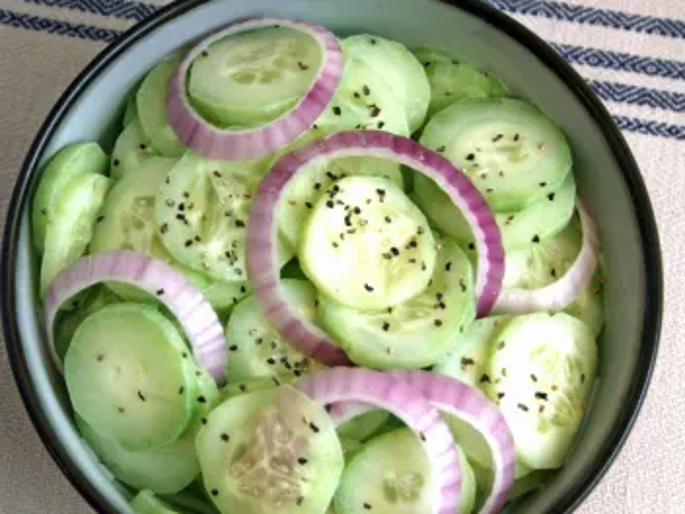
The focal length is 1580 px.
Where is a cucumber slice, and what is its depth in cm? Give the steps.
Position in the image: (506, 222)
Opposite edges: (419, 205), (571, 217)
Size in the image = √((571 - 419)² + (217 - 205)²) = 152 px
Physical size ≈ 4.2 cm
Depth = focal length · physical size / size in the image = 1580 · 4.2 / 152 = 43.7 cm
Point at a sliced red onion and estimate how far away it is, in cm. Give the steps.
Position in the image: (372, 148)
Opposite edges: (248, 263), (477, 189)
Size in the image = √((477 - 248)² + (263 - 189)²) = 241 px
Physical size ≈ 6.4 cm
Depth = focal length · physical size / size in the image = 1580 · 6.4 / 241 = 42.0 cm
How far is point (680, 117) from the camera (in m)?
0.492
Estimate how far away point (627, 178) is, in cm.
42.2
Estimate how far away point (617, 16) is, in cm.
50.2
